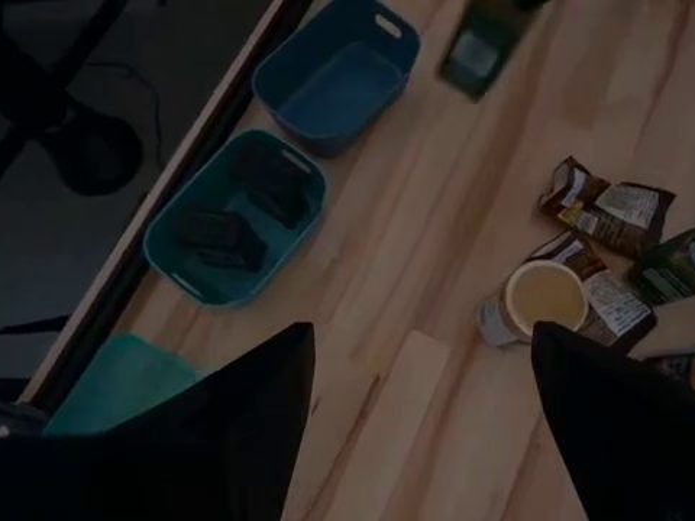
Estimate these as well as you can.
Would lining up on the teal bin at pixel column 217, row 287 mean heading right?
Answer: No.
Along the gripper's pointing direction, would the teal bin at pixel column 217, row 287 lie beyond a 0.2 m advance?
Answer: Yes.
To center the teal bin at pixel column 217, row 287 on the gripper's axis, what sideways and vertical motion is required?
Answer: Left by 0.166 m; down by 0.113 m.
